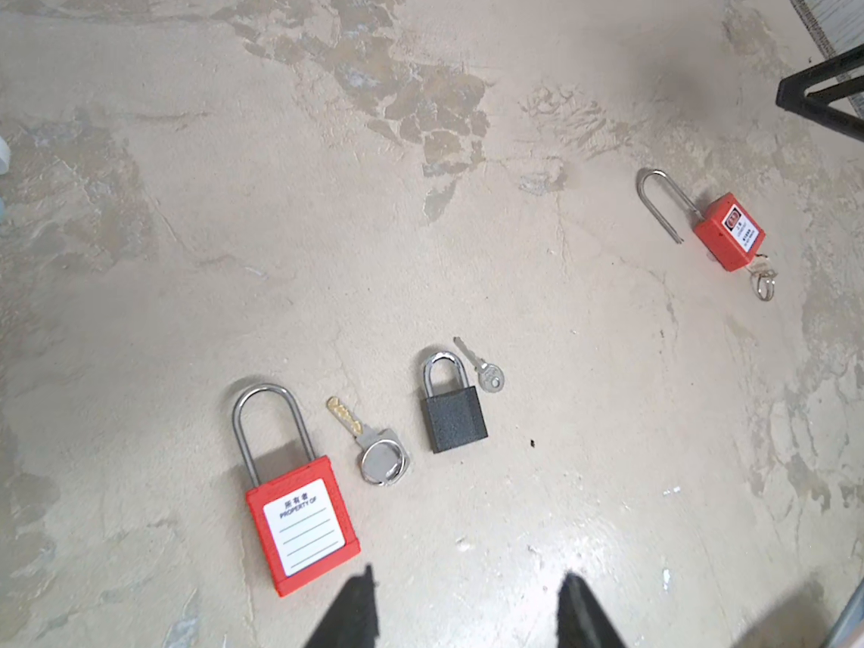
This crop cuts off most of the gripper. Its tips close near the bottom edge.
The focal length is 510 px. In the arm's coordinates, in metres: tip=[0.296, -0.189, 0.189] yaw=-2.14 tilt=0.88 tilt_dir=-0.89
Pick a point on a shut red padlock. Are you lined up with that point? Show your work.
Shut red padlock: pixel (303, 520)
Going straight down, the gripper lands at: (338, 556)
Error right in the picture: about -0.017 m
Error up in the picture: about 0.014 m
Picture right, in the arm's axes = (cos(yaw), sin(yaw)) = (cos(-2.14), sin(-2.14)) = (-0.539, -0.842)
Picture up, in the arm's axes = (-sin(yaw), cos(yaw)) = (0.842, -0.539)
Move = error right * picture right + error up * picture up = -0.017 * (-0.539, -0.842) + 0.014 * (0.842, -0.539) = (0.021, 0.007) m
Goal = tip + move = (0.296, -0.189) + (0.021, 0.007) = (0.317, -0.182) m
Length of the move = sqrt(0.021^2 + 0.007^2) = 0.022 m
Lined up (within 0.02 m)? 0.022 >= 0.02, so no
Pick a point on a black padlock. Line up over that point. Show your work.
Black padlock: pixel (452, 410)
Going straight down, the gripper lands at: (338, 556)
Error right in the picture: about 0.056 m
Error up in the picture: about 0.066 m
Picture right, in the arm's axes = (cos(yaw), sin(yaw)) = (cos(-2.14), sin(-2.14)) = (-0.539, -0.842)
Picture up, in the arm's axes = (-sin(yaw), cos(yaw)) = (0.842, -0.539)
Move = error right * picture right + error up * picture up = 0.056 * (-0.539, -0.842) + 0.066 * (0.842, -0.539) = (0.025, -0.083) m
Goal = tip + move = (0.296, -0.189) + (0.025, -0.083) = (0.321, -0.272) m
Length of the move = sqrt(0.025^2 + (-0.083)^2) = 0.087 m
Lined up before moving (within 0.02 m)? 0.087 >= 0.02, so no
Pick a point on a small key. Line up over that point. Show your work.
Small key: pixel (483, 367)
Going straight down, the gripper lands at: (338, 556)
Error right in the picture: about 0.079 m
Error up in the picture: about 0.093 m
Picture right, in the arm's axes = (cos(yaw), sin(yaw)) = (cos(-2.14), sin(-2.14)) = (-0.539, -0.842)
Picture up, in the arm's axes = (-sin(yaw), cos(yaw)) = (0.842, -0.539)
Move = error right * picture right + error up * picture up = 0.079 * (-0.539, -0.842) + 0.093 * (0.842, -0.539) = (0.036, -0.117) m
Goal = tip + move = (0.296, -0.189) + (0.036, -0.117) = (0.332, -0.306) m
Length of the move = sqrt(0.036^2 + (-0.117)^2) = 0.122 m
Lined up before moving (within 0.02 m)? 0.122 >= 0.02, so no
